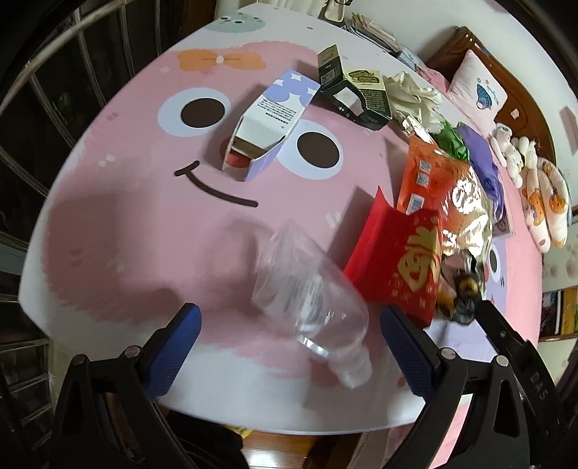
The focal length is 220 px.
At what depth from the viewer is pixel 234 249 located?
5.77 inches

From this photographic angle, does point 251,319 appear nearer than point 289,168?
Yes

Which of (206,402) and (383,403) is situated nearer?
(206,402)

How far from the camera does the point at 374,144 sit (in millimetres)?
209

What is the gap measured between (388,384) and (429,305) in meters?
0.087

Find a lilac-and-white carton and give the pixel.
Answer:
(267,126)

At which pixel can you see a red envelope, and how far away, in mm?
[397, 263], 156 mm

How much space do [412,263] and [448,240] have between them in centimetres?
8.8

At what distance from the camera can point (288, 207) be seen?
0.164 metres

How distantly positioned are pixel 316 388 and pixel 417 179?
0.210 meters

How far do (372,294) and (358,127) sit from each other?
0.566 feet

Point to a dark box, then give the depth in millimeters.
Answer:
(354, 94), 175 millimeters

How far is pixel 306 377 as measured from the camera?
0.457ft

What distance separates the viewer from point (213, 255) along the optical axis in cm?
14.2

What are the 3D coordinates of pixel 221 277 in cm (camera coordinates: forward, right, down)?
(14.0, -4.4, 2.2)

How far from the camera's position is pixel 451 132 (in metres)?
0.213

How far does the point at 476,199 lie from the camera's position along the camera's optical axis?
0.180 meters

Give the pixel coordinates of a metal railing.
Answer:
(44, 98)

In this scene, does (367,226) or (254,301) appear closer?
(254,301)

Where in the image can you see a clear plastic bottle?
[310, 292]

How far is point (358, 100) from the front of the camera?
0.184 meters

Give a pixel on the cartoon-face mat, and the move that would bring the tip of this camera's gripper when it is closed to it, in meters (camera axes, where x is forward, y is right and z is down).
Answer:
(144, 224), offset (0.001, -0.100, -0.048)

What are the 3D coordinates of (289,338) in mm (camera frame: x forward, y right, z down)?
(143, 1, 65)
